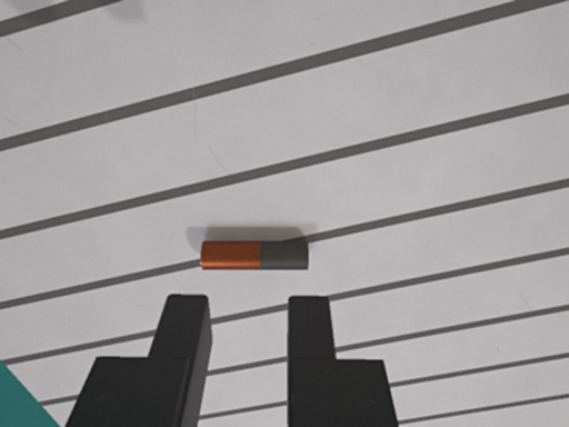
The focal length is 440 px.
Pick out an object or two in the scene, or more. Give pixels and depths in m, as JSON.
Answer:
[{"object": "battery", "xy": [255, 255], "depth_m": 0.262}]

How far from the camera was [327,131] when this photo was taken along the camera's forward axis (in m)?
0.239

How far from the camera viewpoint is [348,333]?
0.321 meters

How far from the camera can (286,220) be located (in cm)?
26.9

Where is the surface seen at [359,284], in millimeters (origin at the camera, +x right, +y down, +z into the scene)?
(51, 48, 297)

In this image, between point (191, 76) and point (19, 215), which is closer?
point (191, 76)

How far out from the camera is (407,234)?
0.275 meters

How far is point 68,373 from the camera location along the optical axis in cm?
34.2

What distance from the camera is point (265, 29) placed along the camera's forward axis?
211 millimetres

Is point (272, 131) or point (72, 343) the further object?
point (72, 343)

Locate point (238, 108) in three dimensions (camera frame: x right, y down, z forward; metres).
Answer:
(-0.024, -0.055, 0.231)

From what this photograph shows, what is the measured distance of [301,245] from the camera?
0.871 feet

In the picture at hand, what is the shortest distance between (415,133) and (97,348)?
270 millimetres

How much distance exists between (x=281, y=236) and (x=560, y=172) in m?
0.167

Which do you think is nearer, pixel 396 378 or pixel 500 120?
pixel 500 120

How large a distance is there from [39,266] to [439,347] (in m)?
0.288

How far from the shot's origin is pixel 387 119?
0.235 m

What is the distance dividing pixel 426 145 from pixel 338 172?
51 millimetres
